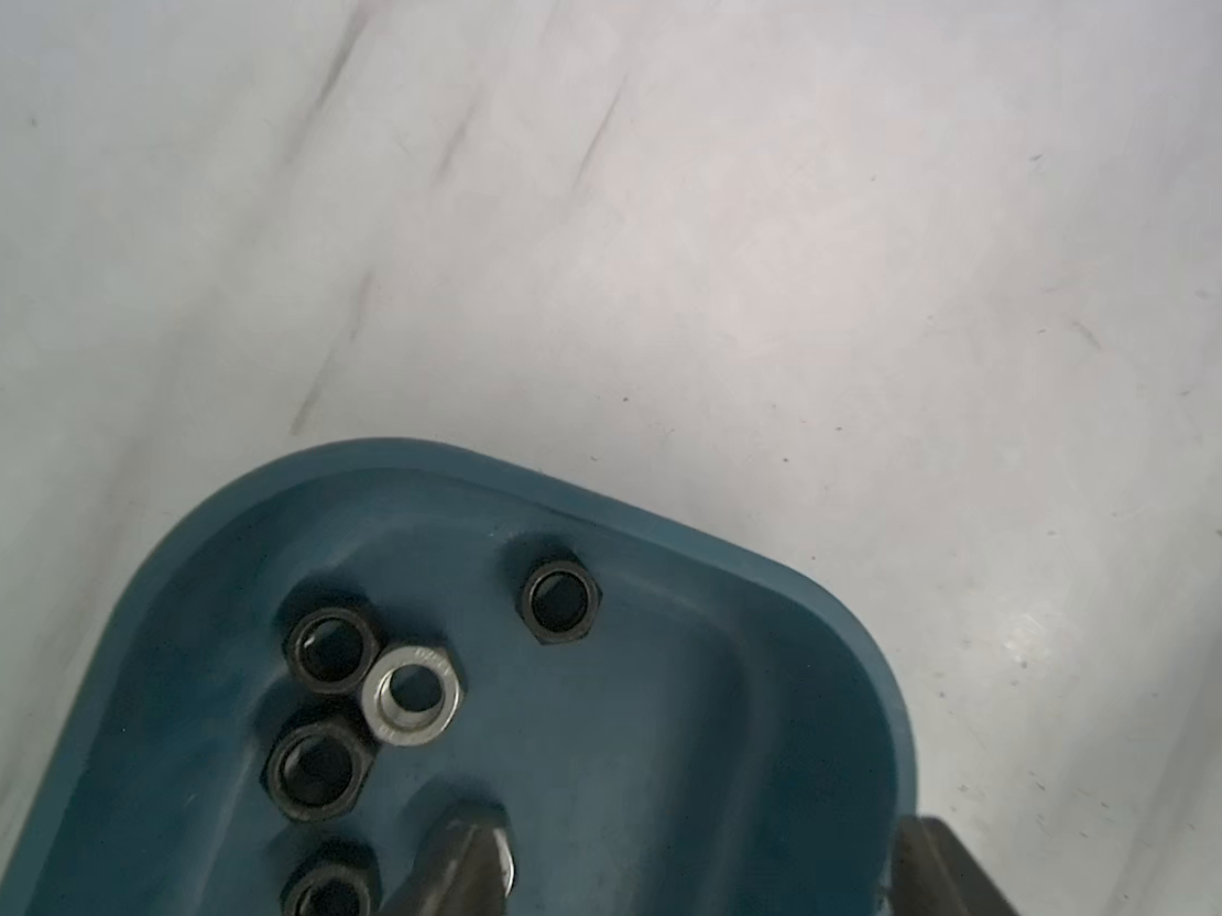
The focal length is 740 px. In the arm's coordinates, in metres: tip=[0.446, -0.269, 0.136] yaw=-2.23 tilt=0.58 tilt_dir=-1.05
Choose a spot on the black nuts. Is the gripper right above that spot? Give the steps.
Black nuts: pixel (318, 771)
Going straight down, the gripper lands at: (577, 654)
Gap right in the image ≈ -0.064 m
Gap up in the image ≈ -0.022 m
Image right, in the arm's axes = (cos(yaw), sin(yaw)) = (cos(-2.23), sin(-2.23)) = (-0.612, -0.790)
Image up, in the arm's axes = (-sin(yaw), cos(yaw)) = (0.790, -0.612)
Move = gap right × image right + gap up × image up = -0.064 × (-0.612, -0.790) + (-0.022) × (0.790, -0.612) = (0.022, 0.064) m
Goal = tip + move = (0.446, -0.269) + (0.022, 0.064) = (0.468, -0.205) m
Length of the move = √(0.022² + 0.064²) = 0.068 m
Lined up (within 0.02 m)? 0.068 ≥ 0.02, so no
